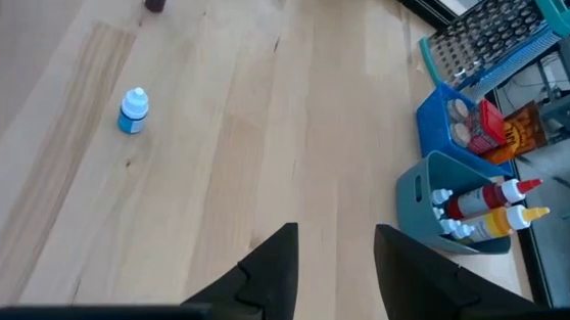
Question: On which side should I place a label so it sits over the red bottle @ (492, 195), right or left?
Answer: right

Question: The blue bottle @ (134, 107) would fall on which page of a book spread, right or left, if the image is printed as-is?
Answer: left

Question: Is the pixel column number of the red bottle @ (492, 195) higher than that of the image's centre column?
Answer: yes

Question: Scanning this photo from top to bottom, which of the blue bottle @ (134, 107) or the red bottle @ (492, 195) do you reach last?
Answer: the red bottle

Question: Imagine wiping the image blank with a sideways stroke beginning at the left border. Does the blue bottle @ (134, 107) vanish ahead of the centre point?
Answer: yes

